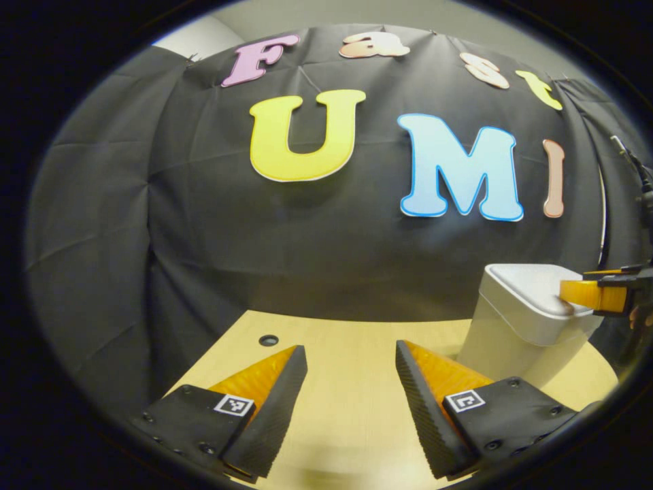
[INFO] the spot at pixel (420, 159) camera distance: 45.5 cm.
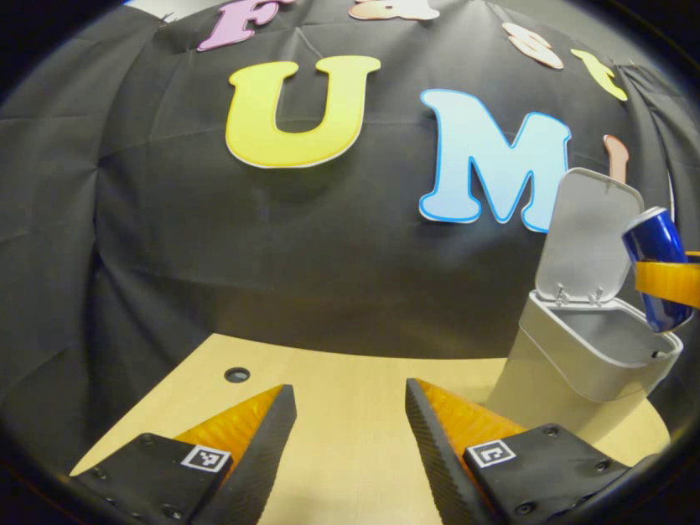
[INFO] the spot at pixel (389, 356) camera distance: 56.4 cm.
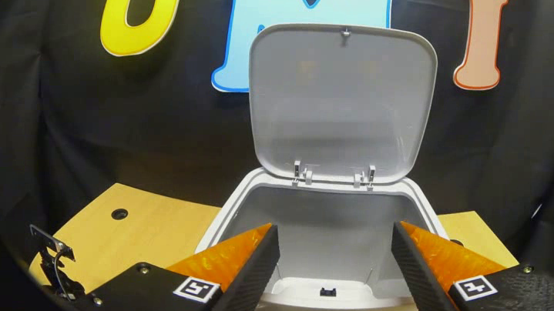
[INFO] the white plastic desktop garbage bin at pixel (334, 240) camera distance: 31.8 cm.
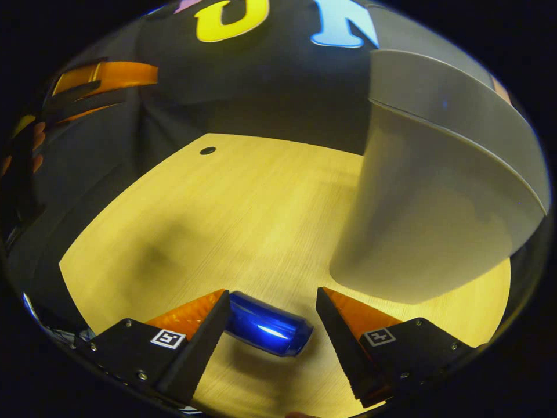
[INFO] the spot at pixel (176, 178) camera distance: 36.8 cm.
